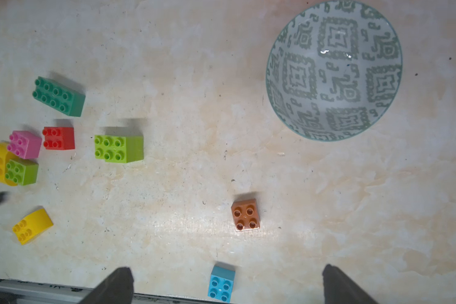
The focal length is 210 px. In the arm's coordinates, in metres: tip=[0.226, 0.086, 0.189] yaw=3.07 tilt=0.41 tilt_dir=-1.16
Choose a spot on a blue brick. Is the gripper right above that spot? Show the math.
Blue brick: pixel (223, 276)
Where the gripper would land: (256, 182)
Offset right in the image ≈ -0.042 m
Offset up in the image ≈ -0.119 m
Image right, in the arm's axes = (cos(yaw), sin(yaw)) = (cos(3.07), sin(3.07)) = (-0.997, 0.072)
Image up, in the arm's axes = (-sin(yaw), cos(yaw)) = (-0.072, -0.997)
Move = offset right × image right + offset up × image up = -0.042 × (-0.997, 0.072) + (-0.119) × (-0.072, -0.997) = (0.050, 0.116) m
Target = tip + move = (0.226, 0.086) + (0.050, 0.116) = (0.276, 0.202) m
Distance to move = √(0.050² + 0.116²) = 0.126 m
Lined up (within 0.02 m)? 0.126 ≥ 0.02, so no
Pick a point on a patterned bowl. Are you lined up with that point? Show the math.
Patterned bowl: pixel (334, 64)
Where the gripper would land: (256, 182)
Offset right in the image ≈ 0.081 m
Offset up in the image ≈ 0.127 m
Image right, in the arm's axes = (cos(yaw), sin(yaw)) = (cos(3.07), sin(3.07)) = (-0.997, 0.072)
Image up, in the arm's axes = (-sin(yaw), cos(yaw)) = (-0.072, -0.997)
Move = offset right × image right + offset up × image up = 0.081 × (-0.997, 0.072) + 0.127 × (-0.072, -0.997) = (-0.090, -0.121) m
Target = tip + move = (0.226, 0.086) + (-0.090, -0.121) = (0.136, -0.035) m
Distance to move = √((-0.090)² + (-0.121)²) = 0.151 m
Lined up (within 0.02 m)? 0.151 ≥ 0.02, so no
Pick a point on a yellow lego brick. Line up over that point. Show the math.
Yellow lego brick: pixel (37, 221)
Where the gripper would land: (256, 182)
Offset right in the image ≈ -0.349 m
Offset up in the image ≈ -0.076 m
Image right, in the arm's axes = (cos(yaw), sin(yaw)) = (cos(3.07), sin(3.07)) = (-0.997, 0.072)
Image up, in the arm's axes = (-sin(yaw), cos(yaw)) = (-0.072, -0.997)
Move = offset right × image right + offset up × image up = -0.349 × (-0.997, 0.072) + (-0.076) × (-0.072, -0.997) = (0.353, 0.051) m
Target = tip + move = (0.226, 0.086) + (0.353, 0.051) = (0.579, 0.137) m
Distance to move = √(0.353² + 0.051²) = 0.357 m
Lined up before the move (within 0.02 m)? 0.357 ≥ 0.02, so no
